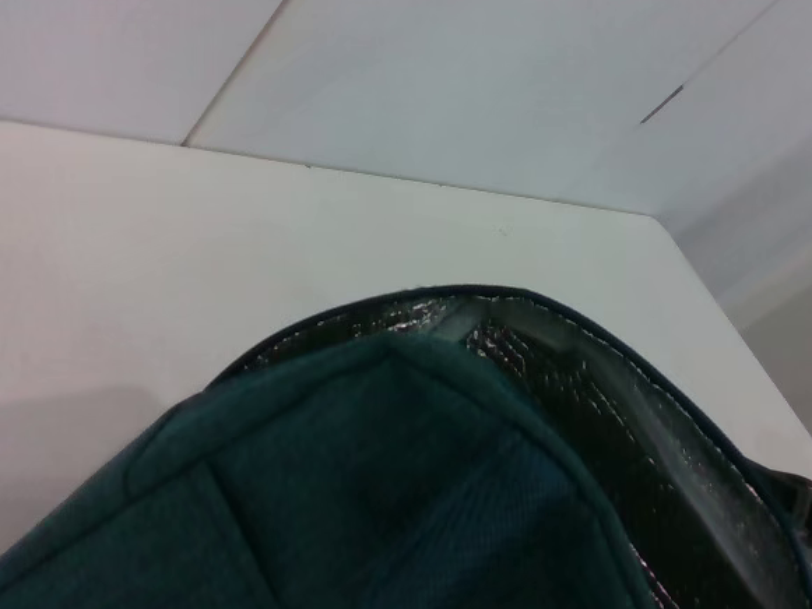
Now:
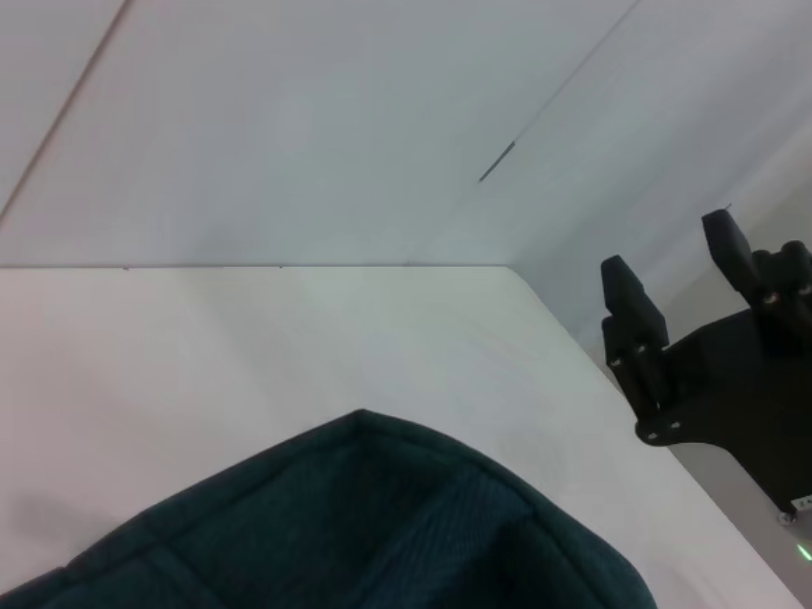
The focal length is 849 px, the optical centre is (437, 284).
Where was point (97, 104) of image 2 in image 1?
[311, 4]
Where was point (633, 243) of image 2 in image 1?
[786, 211]
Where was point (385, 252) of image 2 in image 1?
[538, 184]
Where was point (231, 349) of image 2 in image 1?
[393, 252]
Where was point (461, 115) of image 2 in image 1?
[635, 51]
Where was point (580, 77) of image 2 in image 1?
[761, 24]
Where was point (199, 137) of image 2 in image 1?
[391, 46]
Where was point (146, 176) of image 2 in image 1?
[340, 79]
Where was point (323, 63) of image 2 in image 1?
out of view
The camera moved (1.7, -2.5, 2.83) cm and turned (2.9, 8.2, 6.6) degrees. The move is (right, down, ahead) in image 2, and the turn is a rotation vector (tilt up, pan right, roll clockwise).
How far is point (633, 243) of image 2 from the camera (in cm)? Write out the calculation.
Same point in image 1: (786, 211)
Lens distortion: small
Corrected for the turn = (786, 211) rotated by (-2.9, -8.2, -6.6) degrees = (643, 226)
Disparity in y = 226 - 243 = -17 px
Pixels from centre = 226 - 284 = -58 px
Depth = (focal length * move down - pixels from centre * move ahead) / disparity = (849 * (-2.5) - (-58) * 2.83) / (-17) = (-2122.5 - (-164.14)) / (-17) = -1958.36 / (-17) = 115.2 cm
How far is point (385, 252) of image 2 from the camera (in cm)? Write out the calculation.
Same point in image 1: (538, 184)
Lens distortion: small
Corrected for the turn = (538, 184) rotated by (-2.9, -8.2, -6.6) degrees = (407, 224)
Disparity in y = 224 - 252 = -28 px
Pixels from centre = 224 - 284 = -60 px
Depth = (focal length * move down - pixels from centre * move ahead) / disparity = (849 * (-2.5) - (-60) * 2.83) / (-28) = (-2122.5 - (-169.8)) / (-28) = -1952.7 / (-28) = 69.7 cm
